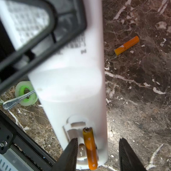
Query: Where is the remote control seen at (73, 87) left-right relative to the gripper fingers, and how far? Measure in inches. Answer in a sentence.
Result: The left/right displacement of the remote control seen at (73, 87) relative to the tool tip is 0.6in to the left.
